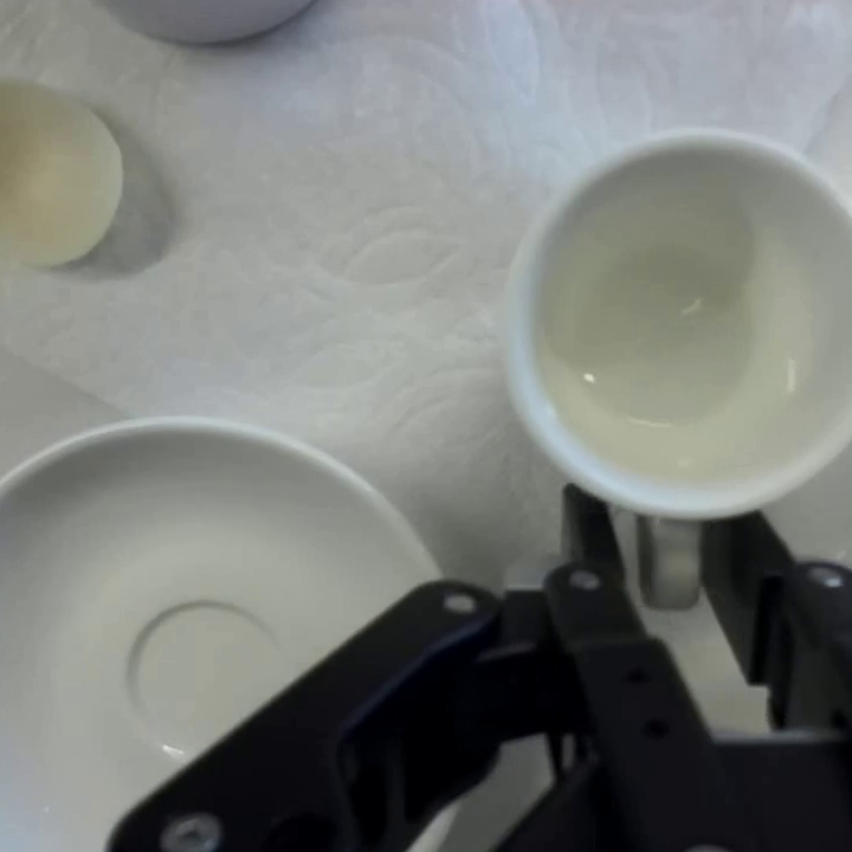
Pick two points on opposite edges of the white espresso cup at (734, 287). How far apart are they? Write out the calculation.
True size ≈ 6.7 cm
Edge pixels: (558, 466), (833, 187)
Apparent size = √((833 − 558)² + (466 − 187)²) = 392 px
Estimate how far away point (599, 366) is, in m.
0.190
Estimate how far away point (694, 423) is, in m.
0.187
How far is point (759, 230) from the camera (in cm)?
16.3
